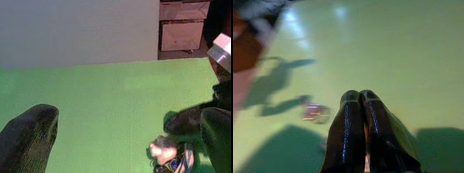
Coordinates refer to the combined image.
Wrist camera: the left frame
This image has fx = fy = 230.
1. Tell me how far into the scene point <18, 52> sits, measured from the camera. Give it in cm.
51.5
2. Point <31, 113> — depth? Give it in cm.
8.3
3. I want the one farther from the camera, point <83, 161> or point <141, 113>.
point <141, 113>
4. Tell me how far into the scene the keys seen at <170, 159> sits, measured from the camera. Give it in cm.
30.9
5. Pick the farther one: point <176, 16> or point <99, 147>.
point <176, 16>
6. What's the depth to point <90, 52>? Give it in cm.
51.0
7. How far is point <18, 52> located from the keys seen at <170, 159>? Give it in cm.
40.5
